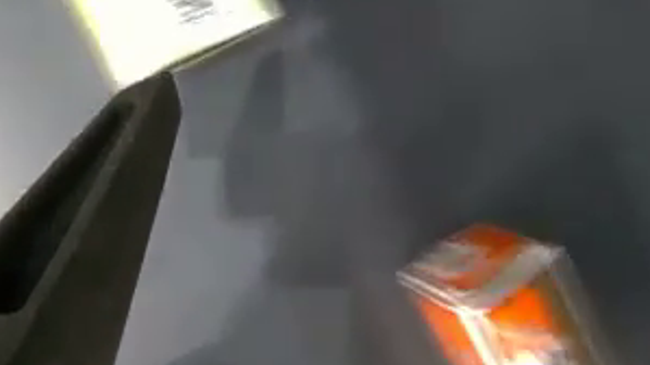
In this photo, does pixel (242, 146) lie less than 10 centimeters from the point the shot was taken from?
no

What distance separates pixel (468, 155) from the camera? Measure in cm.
It's 25.1 centimeters away.

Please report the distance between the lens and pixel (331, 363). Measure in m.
About 0.247 meters from the camera.

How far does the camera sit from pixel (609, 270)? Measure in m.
Looks like 0.275 meters.

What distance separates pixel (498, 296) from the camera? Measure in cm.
21.5 centimeters.

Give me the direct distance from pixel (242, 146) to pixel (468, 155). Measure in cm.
They're about 8.0 centimeters apart.

